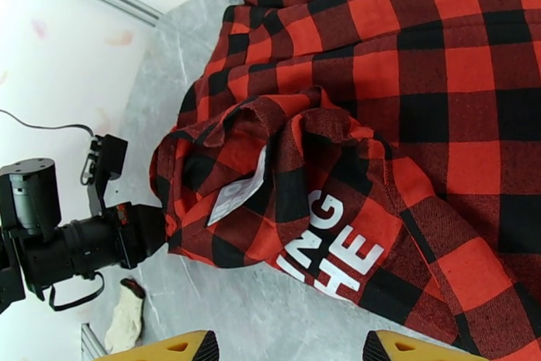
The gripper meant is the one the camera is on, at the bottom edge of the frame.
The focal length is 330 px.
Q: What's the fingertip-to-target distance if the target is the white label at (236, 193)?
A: 18.0 centimeters, roughly.
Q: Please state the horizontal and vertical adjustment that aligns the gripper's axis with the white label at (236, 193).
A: Move 4.4 centimeters left and 4.2 centimeters down.
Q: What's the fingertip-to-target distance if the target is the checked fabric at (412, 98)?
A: 21.1 centimeters, roughly.
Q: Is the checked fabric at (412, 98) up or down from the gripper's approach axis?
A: Move up.
